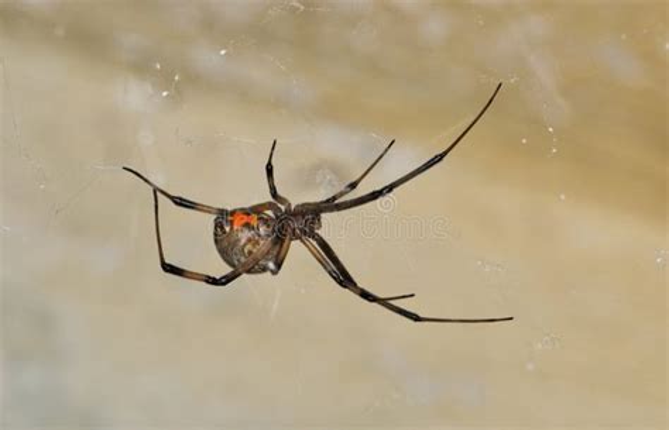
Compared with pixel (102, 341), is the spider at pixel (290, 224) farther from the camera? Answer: no
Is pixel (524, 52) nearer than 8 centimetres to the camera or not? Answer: no
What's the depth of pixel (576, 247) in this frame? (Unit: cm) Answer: The camera sees pixel (576, 247) at a depth of 14.6 centimetres.
